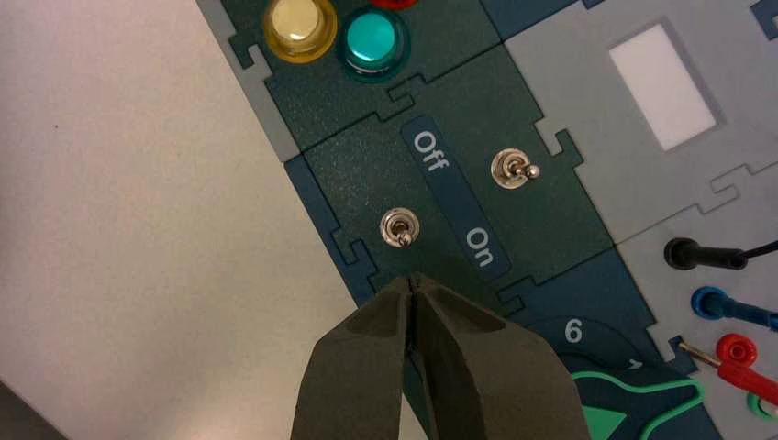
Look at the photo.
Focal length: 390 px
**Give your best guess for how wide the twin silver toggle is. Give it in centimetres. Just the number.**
1.6

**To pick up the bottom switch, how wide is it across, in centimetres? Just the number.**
1.7

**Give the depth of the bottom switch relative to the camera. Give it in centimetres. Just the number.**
16.7

